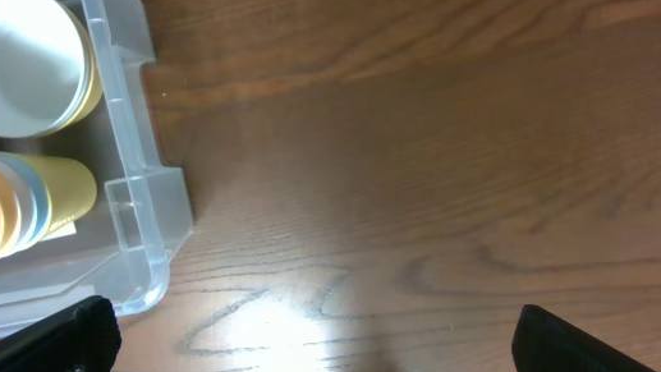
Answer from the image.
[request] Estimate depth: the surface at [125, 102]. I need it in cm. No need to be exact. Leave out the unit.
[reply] 25
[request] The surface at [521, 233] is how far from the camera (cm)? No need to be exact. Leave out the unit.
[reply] 41
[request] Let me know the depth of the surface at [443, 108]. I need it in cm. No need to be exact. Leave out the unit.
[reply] 39
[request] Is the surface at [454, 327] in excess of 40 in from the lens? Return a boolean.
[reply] False
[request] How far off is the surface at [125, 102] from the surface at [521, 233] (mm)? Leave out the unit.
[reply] 362
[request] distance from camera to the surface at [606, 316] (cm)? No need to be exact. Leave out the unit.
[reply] 42
